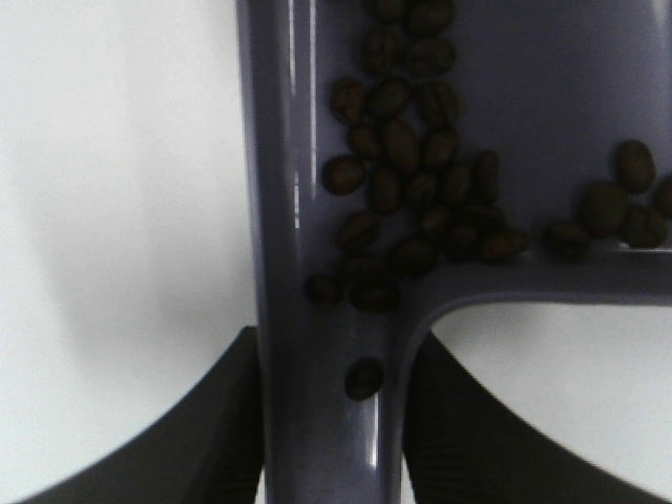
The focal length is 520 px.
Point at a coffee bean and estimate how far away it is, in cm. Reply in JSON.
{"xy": [343, 173], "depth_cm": 12.4}
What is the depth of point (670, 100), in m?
0.121
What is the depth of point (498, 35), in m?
0.120
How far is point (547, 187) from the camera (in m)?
0.128
